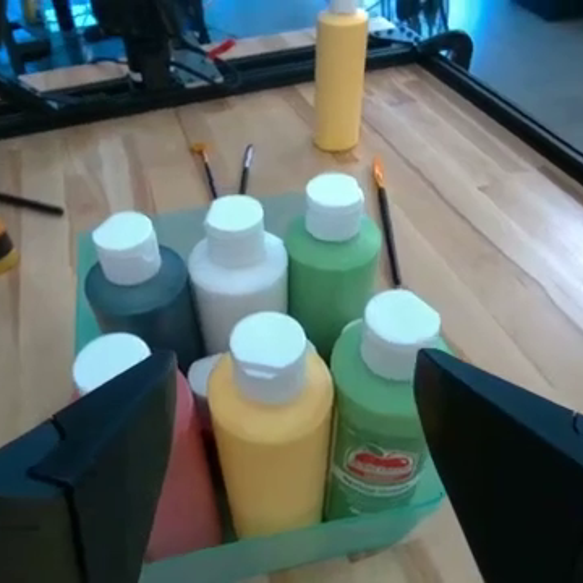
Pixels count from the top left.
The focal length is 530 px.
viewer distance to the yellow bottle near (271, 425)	0.191 metres
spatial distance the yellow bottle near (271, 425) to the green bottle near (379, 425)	0.043 metres
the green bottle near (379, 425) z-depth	0.201 metres
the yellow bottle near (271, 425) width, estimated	0.045 metres
